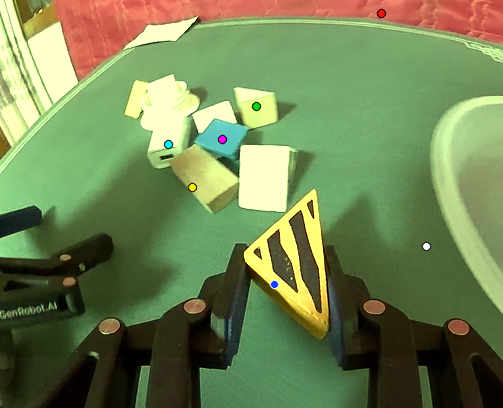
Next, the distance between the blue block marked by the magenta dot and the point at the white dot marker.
Between the blue block marked by the magenta dot and the point at the white dot marker, the distance is 0.158 m.
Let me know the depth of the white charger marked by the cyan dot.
The distance between the camera and the white charger marked by the cyan dot comes out to 0.216 m.
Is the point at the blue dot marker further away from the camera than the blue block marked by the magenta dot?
No
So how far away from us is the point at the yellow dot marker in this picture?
The distance from the camera to the point at the yellow dot marker is 0.194 m.
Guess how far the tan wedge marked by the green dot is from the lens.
Looking through the camera, the tan wedge marked by the green dot is about 0.227 m away.
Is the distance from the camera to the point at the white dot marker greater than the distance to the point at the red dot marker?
No
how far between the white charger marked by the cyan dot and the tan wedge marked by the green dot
The distance of the white charger marked by the cyan dot from the tan wedge marked by the green dot is about 0.079 m.
